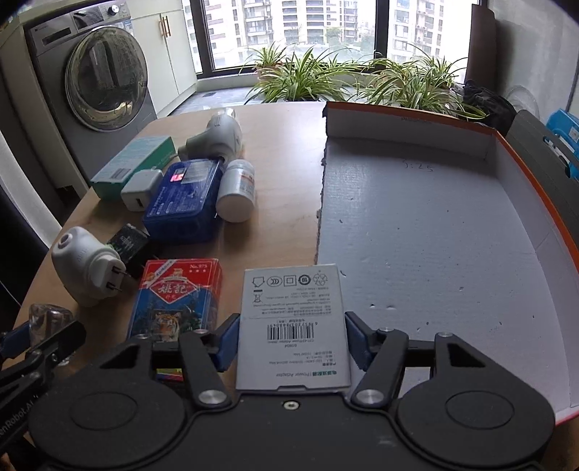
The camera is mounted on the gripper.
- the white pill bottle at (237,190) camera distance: 204 millimetres
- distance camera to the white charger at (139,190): 225 millimetres
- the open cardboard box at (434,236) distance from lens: 199 millimetres
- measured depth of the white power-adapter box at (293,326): 123 millimetres
